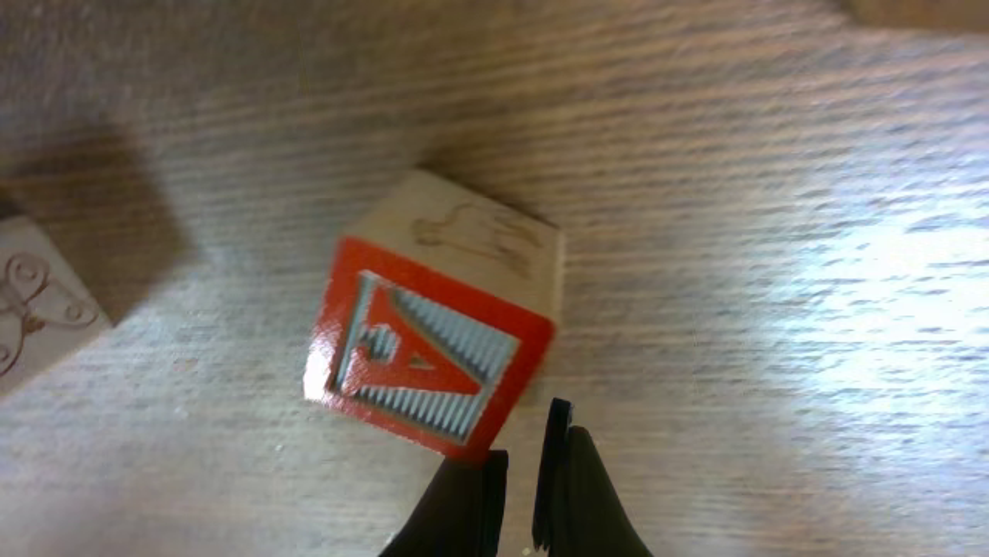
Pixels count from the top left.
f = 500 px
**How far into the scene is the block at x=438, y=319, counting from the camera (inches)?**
Its depth is about 2.8 inches.

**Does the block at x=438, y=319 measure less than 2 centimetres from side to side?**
no

